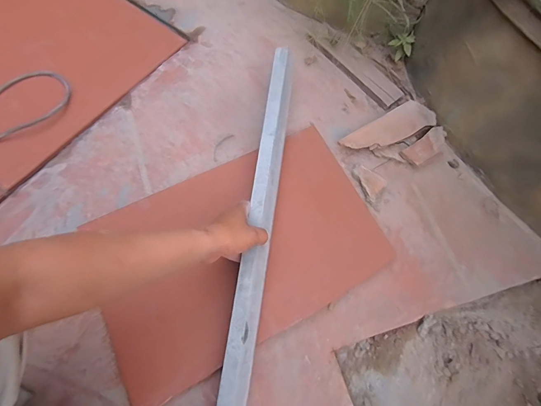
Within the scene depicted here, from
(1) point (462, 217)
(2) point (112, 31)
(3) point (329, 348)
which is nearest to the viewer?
(3) point (329, 348)

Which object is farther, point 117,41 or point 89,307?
point 117,41

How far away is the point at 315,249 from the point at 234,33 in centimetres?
56.2

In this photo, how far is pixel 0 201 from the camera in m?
0.630

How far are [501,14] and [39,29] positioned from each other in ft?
3.202

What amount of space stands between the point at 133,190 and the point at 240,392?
16.09 inches

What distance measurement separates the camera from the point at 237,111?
700 millimetres

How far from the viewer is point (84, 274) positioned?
0.317 metres

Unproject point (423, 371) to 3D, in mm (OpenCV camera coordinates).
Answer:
(272, 298, 585)

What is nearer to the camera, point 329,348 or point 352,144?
point 329,348

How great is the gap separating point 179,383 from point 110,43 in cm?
80.5

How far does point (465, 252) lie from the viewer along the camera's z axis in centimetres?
63.8

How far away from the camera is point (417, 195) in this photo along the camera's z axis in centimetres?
66.2

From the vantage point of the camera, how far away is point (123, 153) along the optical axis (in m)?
0.670

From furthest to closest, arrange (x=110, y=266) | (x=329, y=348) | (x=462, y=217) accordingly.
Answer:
(x=462, y=217) → (x=329, y=348) → (x=110, y=266)

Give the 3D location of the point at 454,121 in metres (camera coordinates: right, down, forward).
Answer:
(0.376, -0.166, 0.675)

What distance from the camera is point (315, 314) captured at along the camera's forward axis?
571mm

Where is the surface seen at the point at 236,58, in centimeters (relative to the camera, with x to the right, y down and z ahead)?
(-8.0, -33.7, 77.2)

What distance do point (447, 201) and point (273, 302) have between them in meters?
0.405

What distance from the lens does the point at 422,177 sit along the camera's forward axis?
2.194ft

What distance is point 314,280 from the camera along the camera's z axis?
0.589 metres

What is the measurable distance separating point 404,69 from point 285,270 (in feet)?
1.817

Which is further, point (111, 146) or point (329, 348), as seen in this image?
point (111, 146)
